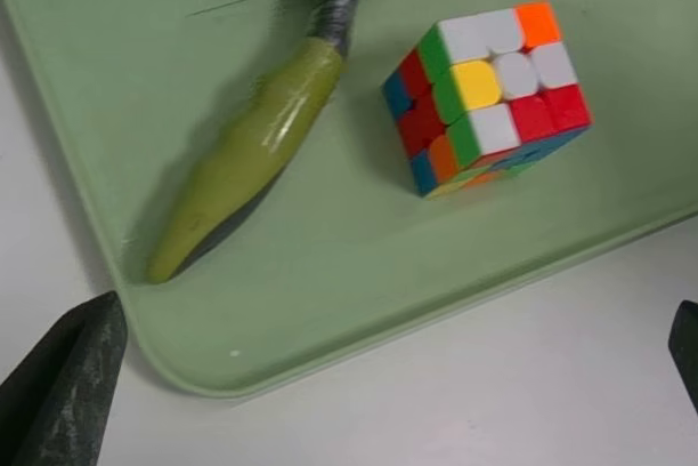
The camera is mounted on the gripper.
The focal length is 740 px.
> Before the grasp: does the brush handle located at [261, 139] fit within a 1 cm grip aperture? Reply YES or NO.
NO
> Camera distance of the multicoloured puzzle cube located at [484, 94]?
27.9 cm
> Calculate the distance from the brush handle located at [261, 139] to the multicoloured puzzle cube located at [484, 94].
8.6 cm
